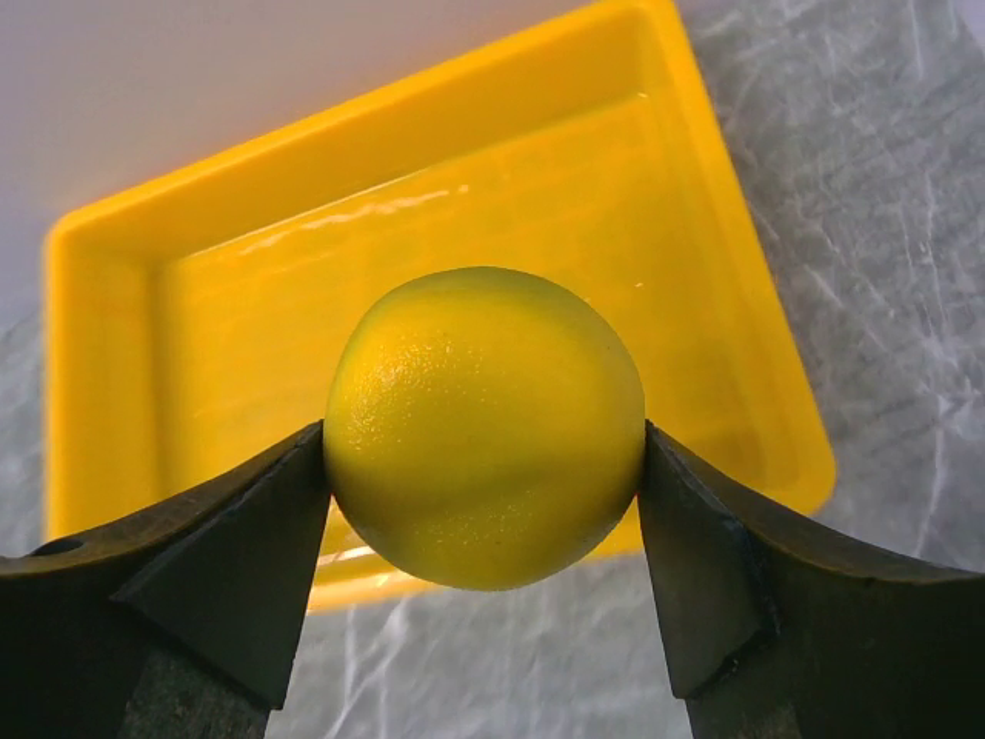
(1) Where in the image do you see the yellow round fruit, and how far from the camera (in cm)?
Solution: <485, 414>, 12 cm
